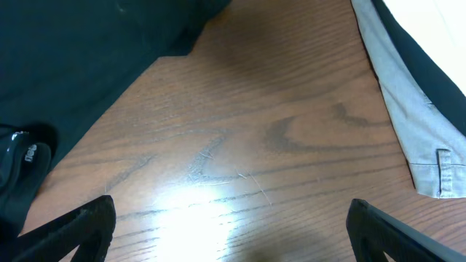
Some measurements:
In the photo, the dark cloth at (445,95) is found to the right of the gripper.
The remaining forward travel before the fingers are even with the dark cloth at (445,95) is 14.8 cm.
